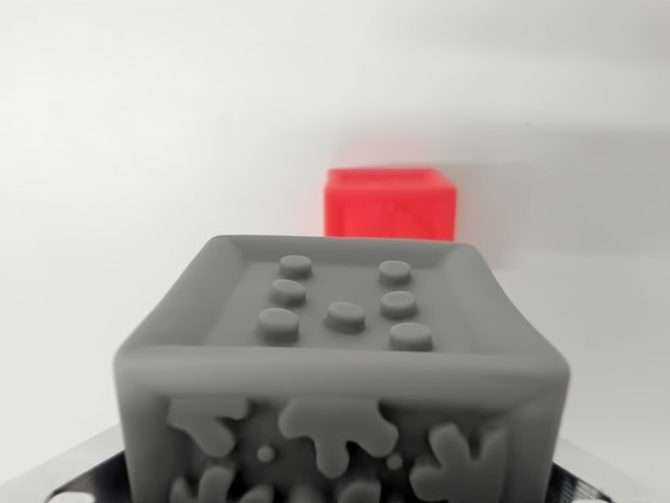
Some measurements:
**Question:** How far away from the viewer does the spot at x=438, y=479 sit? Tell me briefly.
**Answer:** From the lens, the spot at x=438, y=479 is about 0.074 meters away.

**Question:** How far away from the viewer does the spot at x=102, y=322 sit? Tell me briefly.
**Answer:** From the lens, the spot at x=102, y=322 is about 0.289 meters away.

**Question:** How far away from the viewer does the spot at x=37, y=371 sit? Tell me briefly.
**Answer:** From the lens, the spot at x=37, y=371 is about 0.298 meters away.

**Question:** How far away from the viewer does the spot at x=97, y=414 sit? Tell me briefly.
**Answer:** From the lens, the spot at x=97, y=414 is about 0.306 meters away.

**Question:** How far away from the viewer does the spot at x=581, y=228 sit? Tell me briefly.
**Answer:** From the lens, the spot at x=581, y=228 is about 0.272 meters away.

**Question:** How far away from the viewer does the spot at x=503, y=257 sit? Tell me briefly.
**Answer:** From the lens, the spot at x=503, y=257 is about 0.277 meters away.

